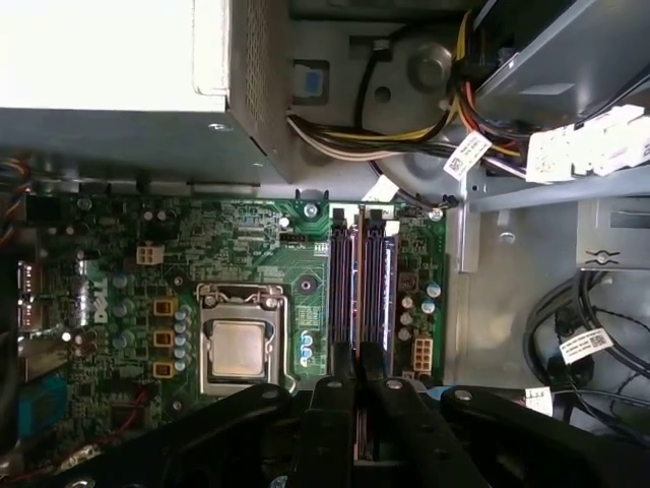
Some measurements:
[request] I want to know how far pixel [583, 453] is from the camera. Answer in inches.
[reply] 3.2
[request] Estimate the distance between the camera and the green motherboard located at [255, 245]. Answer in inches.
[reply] 9.2
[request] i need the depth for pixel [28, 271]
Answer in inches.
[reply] 9.1
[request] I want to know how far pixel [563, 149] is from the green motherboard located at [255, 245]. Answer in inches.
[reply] 6.3
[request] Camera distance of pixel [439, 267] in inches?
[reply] 9.2
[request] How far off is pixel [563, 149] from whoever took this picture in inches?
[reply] 5.0
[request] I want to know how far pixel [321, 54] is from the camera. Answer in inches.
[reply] 9.3
